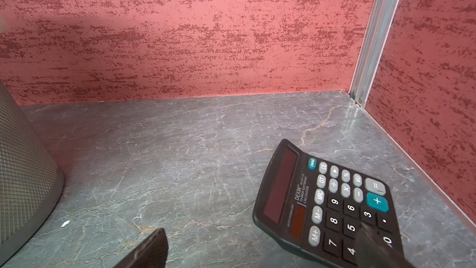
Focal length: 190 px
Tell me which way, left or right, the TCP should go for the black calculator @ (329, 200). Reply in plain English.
To grasp the black calculator @ (329, 200), the jaws have to slide right.
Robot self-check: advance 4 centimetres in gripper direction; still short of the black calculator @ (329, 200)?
yes
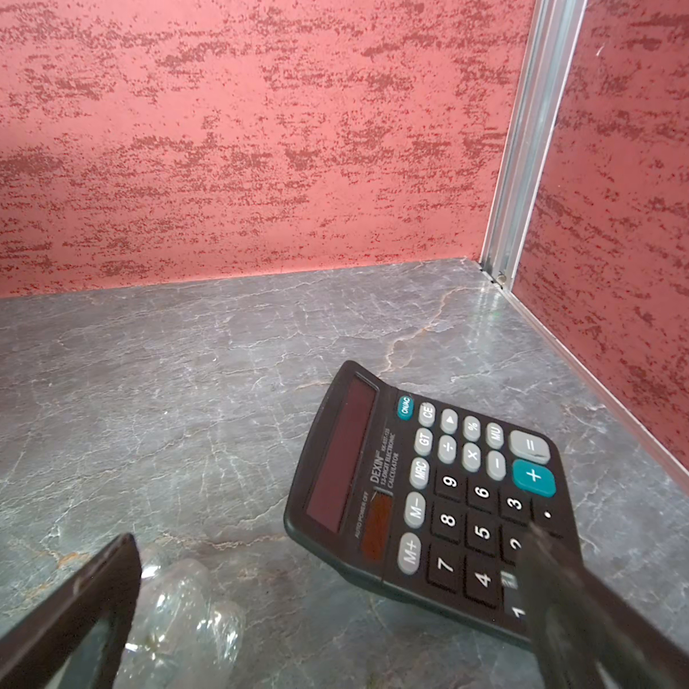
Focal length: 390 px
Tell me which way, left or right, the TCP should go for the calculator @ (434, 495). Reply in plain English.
To grasp the calculator @ (434, 495), the jaws have to slide right.
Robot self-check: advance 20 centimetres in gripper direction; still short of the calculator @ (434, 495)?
no
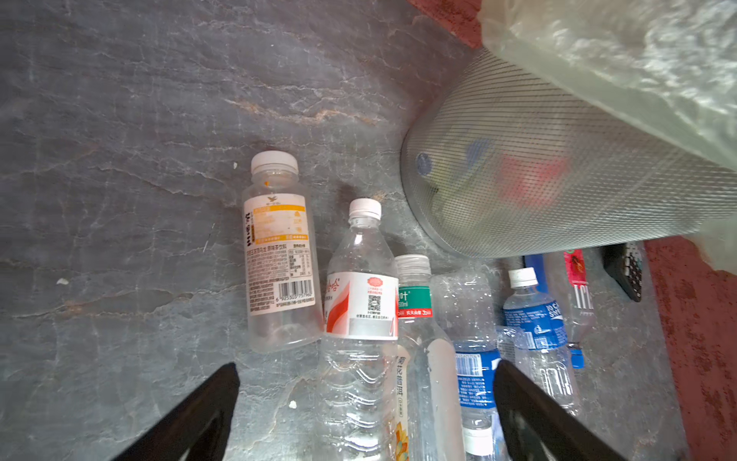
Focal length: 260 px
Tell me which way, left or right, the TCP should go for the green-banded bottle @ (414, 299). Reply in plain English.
To grasp the green-banded bottle @ (414, 299), the jaws have to slide right.
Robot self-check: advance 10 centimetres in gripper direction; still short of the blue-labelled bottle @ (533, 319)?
yes
